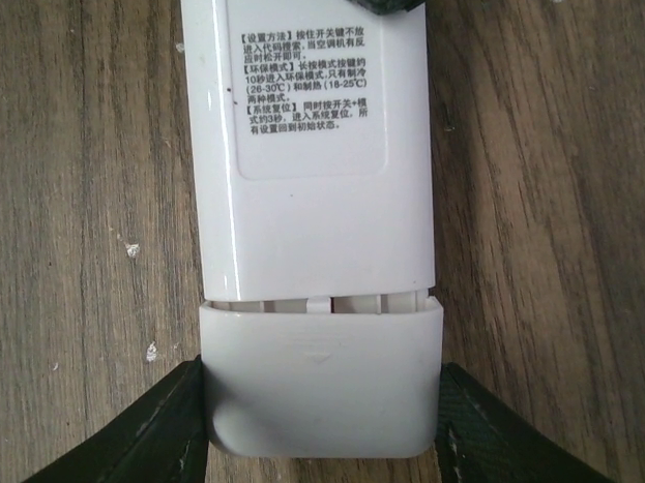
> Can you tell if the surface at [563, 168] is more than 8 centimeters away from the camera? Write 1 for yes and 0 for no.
1
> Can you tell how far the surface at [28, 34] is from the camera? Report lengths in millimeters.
136 millimeters
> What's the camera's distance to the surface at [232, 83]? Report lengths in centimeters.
8.3 centimeters
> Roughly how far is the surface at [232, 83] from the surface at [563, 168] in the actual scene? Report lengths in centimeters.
10.4 centimeters
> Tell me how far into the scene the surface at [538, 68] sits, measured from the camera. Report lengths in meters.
0.130 meters
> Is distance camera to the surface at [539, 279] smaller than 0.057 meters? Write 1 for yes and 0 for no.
0
